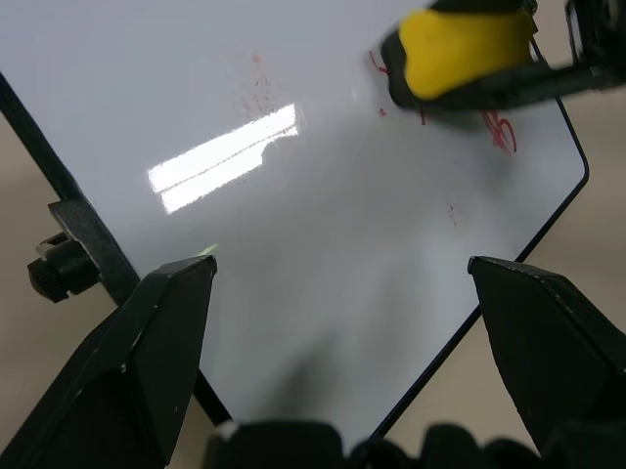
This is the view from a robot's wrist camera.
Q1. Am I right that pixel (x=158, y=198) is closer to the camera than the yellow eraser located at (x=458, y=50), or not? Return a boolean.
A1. True

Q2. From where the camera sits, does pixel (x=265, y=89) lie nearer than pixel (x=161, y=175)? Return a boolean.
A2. False

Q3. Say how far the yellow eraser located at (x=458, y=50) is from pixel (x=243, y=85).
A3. 3.6 in.

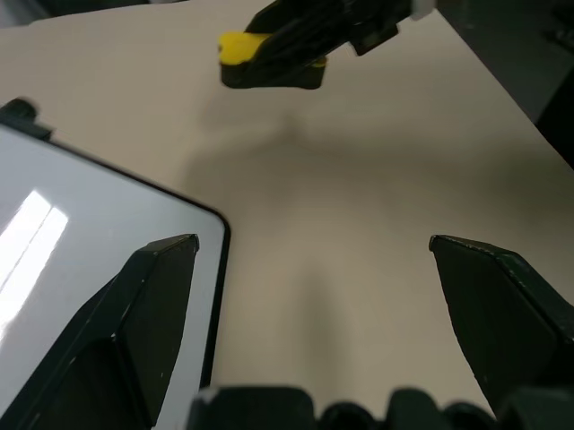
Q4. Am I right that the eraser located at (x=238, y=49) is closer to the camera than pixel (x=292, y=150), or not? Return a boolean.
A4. True

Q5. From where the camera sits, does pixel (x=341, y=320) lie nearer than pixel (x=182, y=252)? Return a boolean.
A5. False

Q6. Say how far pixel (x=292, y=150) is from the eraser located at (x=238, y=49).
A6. 3.9 in.

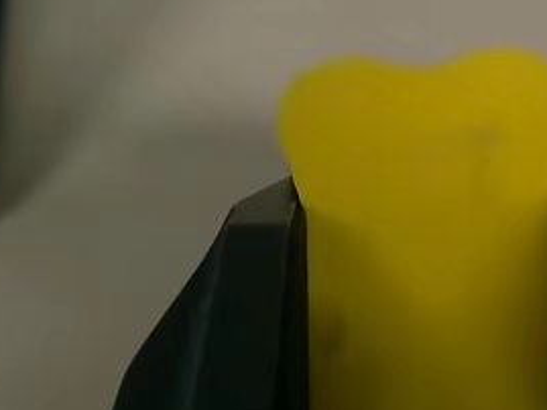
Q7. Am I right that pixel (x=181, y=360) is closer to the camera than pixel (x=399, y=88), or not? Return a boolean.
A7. True

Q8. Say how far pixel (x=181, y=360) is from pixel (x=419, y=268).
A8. 1.1 in.

